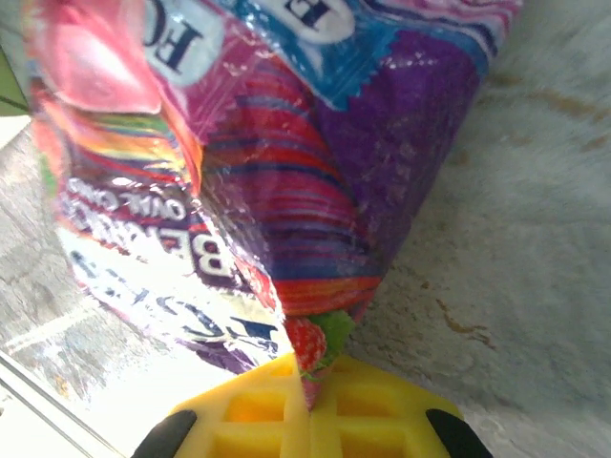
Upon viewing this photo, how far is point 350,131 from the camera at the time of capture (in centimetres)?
5.1

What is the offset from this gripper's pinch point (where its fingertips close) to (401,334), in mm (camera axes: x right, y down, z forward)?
(23, -8, 3)

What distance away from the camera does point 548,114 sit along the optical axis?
0.067 m

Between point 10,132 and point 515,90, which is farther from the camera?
point 10,132

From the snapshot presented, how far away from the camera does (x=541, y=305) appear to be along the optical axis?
77 millimetres

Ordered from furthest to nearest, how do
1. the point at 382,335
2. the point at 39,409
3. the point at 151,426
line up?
the point at 39,409 → the point at 151,426 → the point at 382,335

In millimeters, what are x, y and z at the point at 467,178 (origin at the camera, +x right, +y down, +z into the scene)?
(33, -10, 77)

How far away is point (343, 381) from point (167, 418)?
1.30 inches

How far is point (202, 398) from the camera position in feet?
0.224

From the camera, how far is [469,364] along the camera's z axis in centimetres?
8.9

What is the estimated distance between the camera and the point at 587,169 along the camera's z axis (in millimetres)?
66

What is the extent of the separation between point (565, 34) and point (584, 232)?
0.035 metres

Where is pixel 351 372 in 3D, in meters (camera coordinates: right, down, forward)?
(0.009, 0.030, 0.078)

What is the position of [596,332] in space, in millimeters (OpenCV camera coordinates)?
(57, 20, 73)

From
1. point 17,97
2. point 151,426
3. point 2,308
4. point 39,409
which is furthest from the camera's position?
point 39,409

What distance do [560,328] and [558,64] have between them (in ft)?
0.168

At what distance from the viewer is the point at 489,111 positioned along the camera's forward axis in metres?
0.071

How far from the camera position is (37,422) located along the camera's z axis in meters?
0.288

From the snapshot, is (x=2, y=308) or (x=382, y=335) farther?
(x=2, y=308)

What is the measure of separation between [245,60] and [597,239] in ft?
0.227

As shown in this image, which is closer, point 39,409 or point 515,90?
point 515,90

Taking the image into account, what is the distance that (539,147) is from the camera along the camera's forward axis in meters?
0.069

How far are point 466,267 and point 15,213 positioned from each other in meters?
0.219

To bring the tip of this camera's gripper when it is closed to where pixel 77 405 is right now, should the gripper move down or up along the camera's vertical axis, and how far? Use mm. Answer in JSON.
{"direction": "down", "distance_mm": 75}

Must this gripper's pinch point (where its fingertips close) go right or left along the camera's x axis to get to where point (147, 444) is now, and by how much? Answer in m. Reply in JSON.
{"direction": "left", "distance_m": 0.025}

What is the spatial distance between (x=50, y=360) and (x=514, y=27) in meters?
0.284

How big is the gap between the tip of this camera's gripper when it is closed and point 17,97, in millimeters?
161
